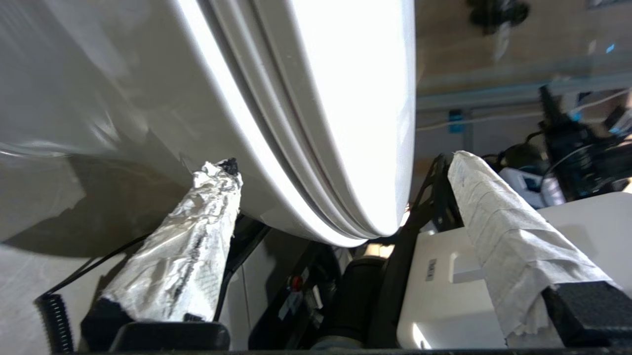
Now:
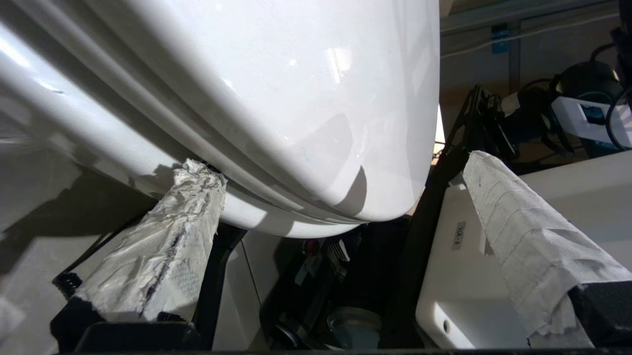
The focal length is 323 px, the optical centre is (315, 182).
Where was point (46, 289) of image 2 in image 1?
[26, 309]
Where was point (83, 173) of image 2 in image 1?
[87, 195]
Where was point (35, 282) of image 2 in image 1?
[18, 299]
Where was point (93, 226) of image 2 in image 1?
[85, 249]
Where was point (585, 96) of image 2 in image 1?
[523, 169]
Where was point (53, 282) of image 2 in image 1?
[35, 302]
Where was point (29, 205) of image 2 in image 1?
[31, 220]
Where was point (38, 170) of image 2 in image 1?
[47, 188]
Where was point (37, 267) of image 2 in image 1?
[24, 284]
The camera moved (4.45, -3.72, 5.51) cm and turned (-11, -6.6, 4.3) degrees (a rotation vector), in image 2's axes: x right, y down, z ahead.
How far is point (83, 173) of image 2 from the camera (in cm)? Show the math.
In image 1: (87, 195)
Lens distortion: small
Without the rotation = (87, 195) rotated by (11, 6.6, -4.3) degrees = (137, 149)
Disparity in x = 137 - 83 = 54 px
Pixels from centre = 137 - 315 = -178 px
Depth = (focal length * move right - pixels from centre * move ahead) / disparity = (323 * 4.45 - (-178) * 5.51) / 54 = (1437.35 - (-980.78)) / 54 = 2418.13 / 54 = 44.8 cm
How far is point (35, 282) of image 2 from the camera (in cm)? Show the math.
In image 1: (18, 299)
Lens distortion: small
Without the rotation = (18, 299) rotated by (11, 6.6, -4.3) degrees = (99, 243)
Disparity in x = 99 - 35 = 64 px
Pixels from centre = 99 - 315 = -216 px
Depth = (focal length * move right - pixels from centre * move ahead) / disparity = (323 * 4.45 - (-216) * 5.51) / 64 = (1437.35 - (-1190.16)) / 64 = 2627.51 / 64 = 41.1 cm
